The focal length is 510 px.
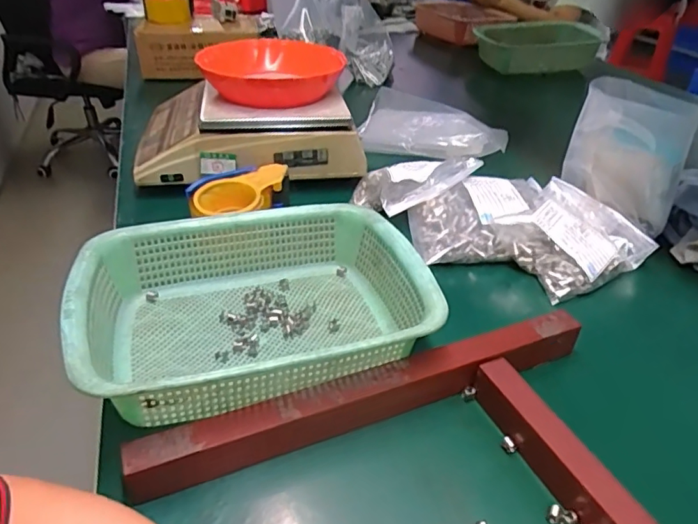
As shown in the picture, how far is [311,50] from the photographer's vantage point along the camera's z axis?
0.82m

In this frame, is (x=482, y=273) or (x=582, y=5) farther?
(x=582, y=5)

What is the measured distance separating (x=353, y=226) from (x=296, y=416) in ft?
0.78

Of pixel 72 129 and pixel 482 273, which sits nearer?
pixel 482 273

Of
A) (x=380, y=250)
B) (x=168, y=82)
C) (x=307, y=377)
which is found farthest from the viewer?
(x=168, y=82)

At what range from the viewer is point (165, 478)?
35.1 centimetres

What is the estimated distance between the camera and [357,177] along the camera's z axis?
0.75 metres

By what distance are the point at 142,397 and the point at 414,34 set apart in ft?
5.07

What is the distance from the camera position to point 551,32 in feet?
4.22

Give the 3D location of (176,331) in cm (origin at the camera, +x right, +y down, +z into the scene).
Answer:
(-16.5, 6.6, 48.6)

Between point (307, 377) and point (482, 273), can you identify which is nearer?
point (307, 377)

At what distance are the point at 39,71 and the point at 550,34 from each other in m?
1.96

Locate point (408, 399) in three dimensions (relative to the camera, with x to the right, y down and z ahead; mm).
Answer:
(50, 116, 429)

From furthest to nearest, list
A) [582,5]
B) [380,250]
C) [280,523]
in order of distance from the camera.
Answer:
1. [582,5]
2. [380,250]
3. [280,523]

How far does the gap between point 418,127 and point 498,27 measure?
25.03 inches

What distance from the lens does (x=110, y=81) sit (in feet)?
6.73

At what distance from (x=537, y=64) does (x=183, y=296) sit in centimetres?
109.6

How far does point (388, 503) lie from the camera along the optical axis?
359 millimetres

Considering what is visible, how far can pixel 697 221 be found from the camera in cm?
63.9

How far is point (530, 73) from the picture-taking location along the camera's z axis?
126.9cm

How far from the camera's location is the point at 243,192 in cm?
66.9

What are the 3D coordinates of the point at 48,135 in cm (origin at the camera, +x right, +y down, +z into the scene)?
(-148.7, -62.5, 252.0)

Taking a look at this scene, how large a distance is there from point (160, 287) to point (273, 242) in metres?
0.12
